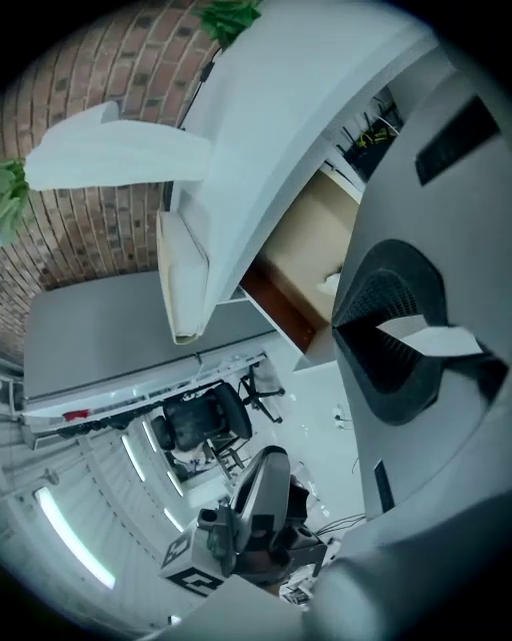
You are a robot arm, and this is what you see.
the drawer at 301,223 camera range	28.5 cm
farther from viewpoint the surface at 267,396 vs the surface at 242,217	The surface at 267,396
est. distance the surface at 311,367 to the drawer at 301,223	30.2 cm
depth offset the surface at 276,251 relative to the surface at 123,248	-18.6 cm
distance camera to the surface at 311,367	29.2 cm
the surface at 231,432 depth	131.7 cm
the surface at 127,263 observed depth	62.6 cm
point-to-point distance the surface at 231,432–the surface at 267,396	55.6 cm
